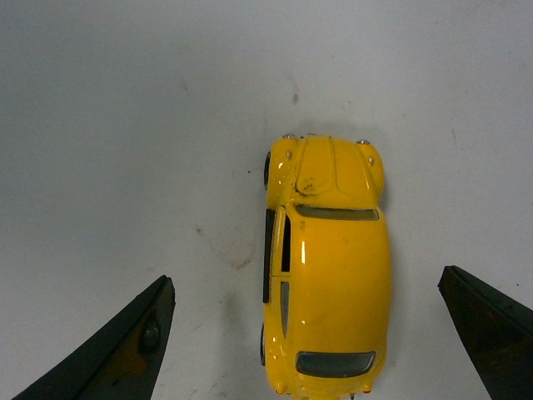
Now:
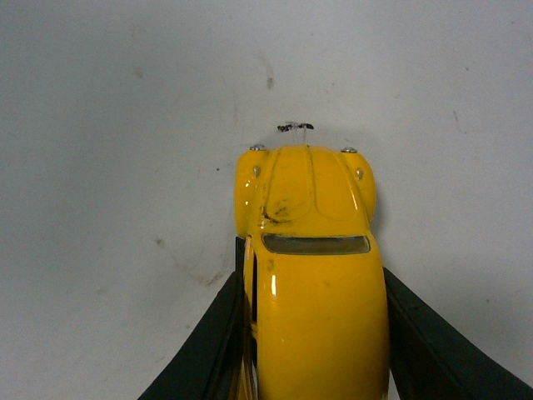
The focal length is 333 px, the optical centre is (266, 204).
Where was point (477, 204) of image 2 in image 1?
[468, 211]
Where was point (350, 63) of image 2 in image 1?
[364, 84]
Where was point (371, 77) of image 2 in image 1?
[383, 97]
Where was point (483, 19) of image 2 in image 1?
[482, 49]
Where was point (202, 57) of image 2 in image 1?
[238, 75]
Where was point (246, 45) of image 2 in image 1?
[275, 65]
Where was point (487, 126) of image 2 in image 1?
[481, 143]
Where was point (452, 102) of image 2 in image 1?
[452, 122]
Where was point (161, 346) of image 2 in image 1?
[199, 316]
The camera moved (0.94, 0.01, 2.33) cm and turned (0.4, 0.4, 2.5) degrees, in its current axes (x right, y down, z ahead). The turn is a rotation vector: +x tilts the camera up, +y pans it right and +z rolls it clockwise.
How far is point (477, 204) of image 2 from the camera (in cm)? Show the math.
Match in image 1: (468, 211)
Lens distortion: small
With the camera's turn undone = (468, 211) rotated by (-0.4, -0.4, -2.5) degrees = (465, 205)
Shift in x = 465 - 477 = -12 px
Pixels from centre = 465 - 266 = 199 px
Depth = (focal length · move right - pixels from centre · move ahead) / shift = (333 · 0.94 - 199 · 2.33) / (-12) = (313.02 - 463.67) / (-12) = -150.65 / (-12) = 12.6 cm
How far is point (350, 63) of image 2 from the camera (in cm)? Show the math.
Match in image 1: (364, 84)
Lens distortion: small
With the camera's turn undone = (364, 84) rotated by (-0.4, -0.4, -2.5) degrees = (356, 83)
Shift in y = 83 - 63 = 20 px
Pixels from centre = 83 - 204 = -121 px
Depth = (focal length · move down - pixels from centre · move ahead) / shift = (333 · 0.01 - (-121) · 2.33) / 20 = (3.33 - (-281.93)) / 20 = 285.26 / 20 = 14.3 cm
